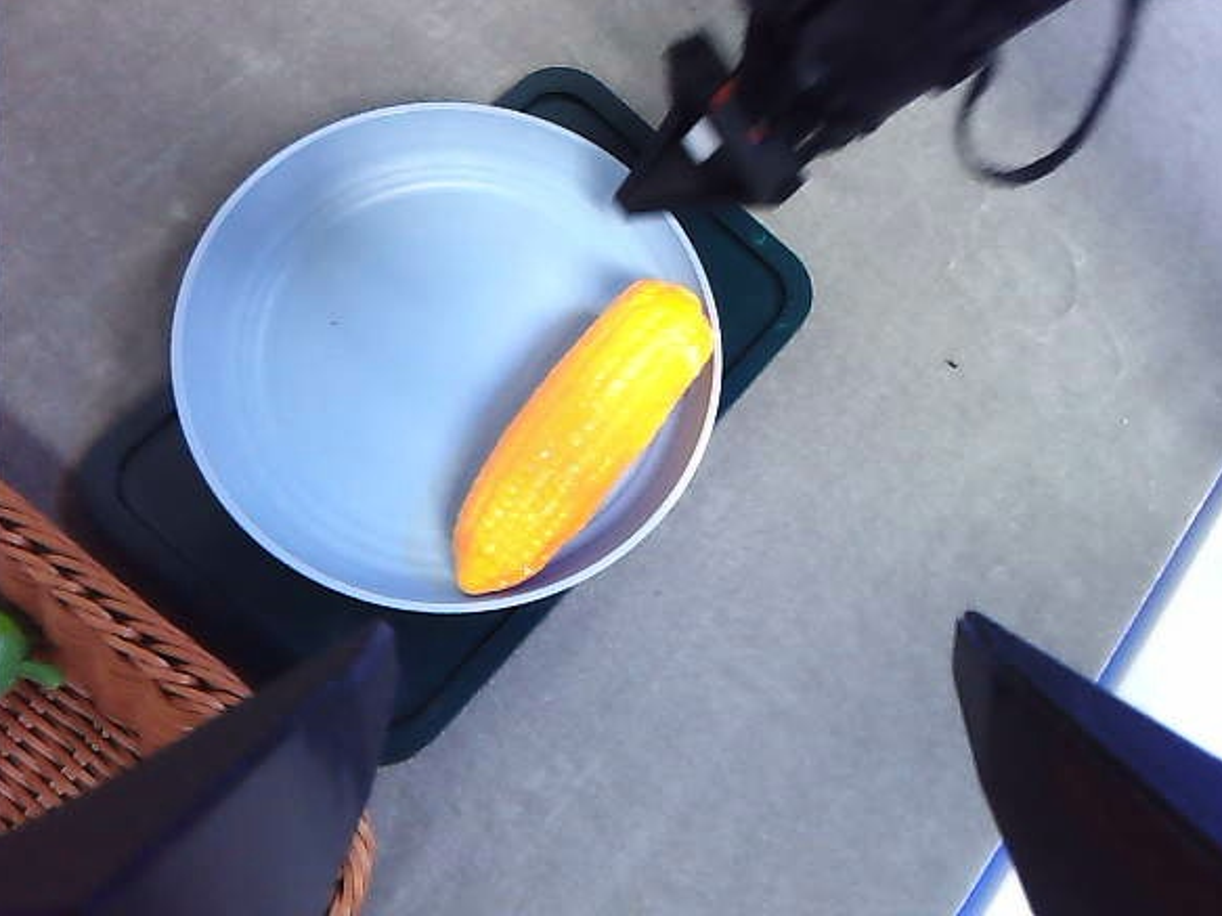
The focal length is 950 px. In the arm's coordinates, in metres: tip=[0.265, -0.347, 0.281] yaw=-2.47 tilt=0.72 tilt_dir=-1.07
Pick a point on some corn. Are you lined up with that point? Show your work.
Corn: at (604, 401)
Going straight down, the gripper lands at: (585, 725)
Offset right in the image ≈ 0.001 m
Offset up in the image ≈ 0.113 m
Image right, in the arm's axes = (cos(yaw), sin(yaw)) = (cos(-2.47), sin(-2.47)) = (-0.783, -0.622)
Image up, in the arm's axes = (-sin(yaw), cos(yaw)) = (0.622, -0.783)
Move = offset right · image right + offset up · image up = 0.001 · (-0.783, -0.622) + 0.113 · (0.622, -0.783) = (0.070, -0.089) m
Target = tip + move = (0.265, -0.347) + (0.070, -0.089) = (0.335, -0.436) m
Distance to move = √(0.070² + (-0.089)²) = 0.113 m
Lined up (within 0.02 m)? 0.113 ≥ 0.02, so no
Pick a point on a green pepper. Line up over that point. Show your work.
Green pepper: at (13, 665)
Going straight down, the gripper lands at: (585, 725)
Offset right in the image ≈ -0.181 m
Offset up in the image ≈ 0.016 m
Image right, in the arm's axes = (cos(yaw), sin(yaw)) = (cos(-2.47), sin(-2.47)) = (-0.783, -0.622)
Image up, in the arm's axes = (-sin(yaw), cos(yaw)) = (0.622, -0.783)
Move = offset right · image right + offset up · image up = -0.181 · (-0.783, -0.622) + 0.016 · (0.622, -0.783) = (0.152, 0.100) m
Target = tip + move = (0.265, -0.347) + (0.152, 0.100) = (0.417, -0.247) m
Distance to move = √(0.152² + 0.100²) = 0.182 m
Lined up before moving (within 0.02 m)? 0.182 ≥ 0.02, so no
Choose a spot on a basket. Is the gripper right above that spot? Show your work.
Basket: at (143, 684)
Going straight down, the gripper lands at: (585, 725)
Offset right in the image ≈ -0.139 m
Offset up in the image ≈ 0.010 m
Image right, in the arm's axes = (cos(yaw), sin(yaw)) = (cos(-2.47), sin(-2.47)) = (-0.783, -0.622)
Image up, in the arm's axes = (-sin(yaw), cos(yaw)) = (0.622, -0.783)
Move = offset right · image right + offset up · image up = -0.139 · (-0.783, -0.622) + 0.010 · (0.622, -0.783) = (0.115, 0.079) m
Target = tip + move = (0.265, -0.347) + (0.115, 0.079) = (0.380, -0.268) m
Distance to move = √(0.115² + 0.079²) = 0.140 m
Lined up (within 0.02 m)? 0.140 ≥ 0.02, so no
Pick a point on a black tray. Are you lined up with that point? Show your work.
Black tray: at (265, 617)
Going straight down, the gripper lands at: (585, 725)
Offset right in the image ≈ -0.117 m
Offset up in the image ≈ 0.037 m
Image right, in the arm's axes = (cos(yaw), sin(yaw)) = (cos(-2.47), sin(-2.47)) = (-0.783, -0.622)
Image up, in the arm's axes = (-sin(yaw), cos(yaw)) = (0.622, -0.783)
Move = offset right · image right + offset up · image up = -0.117 · (-0.783, -0.622) + 0.037 · (0.622, -0.783) = (0.115, 0.044) m
Target = tip + move = (0.265, -0.347) + (0.115, 0.044) = (0.380, -0.303) m
Distance to move = √(0.115² + 0.044²) = 0.123 m
Lined up (within 0.02 m)? 0.123 ≥ 0.02, so no
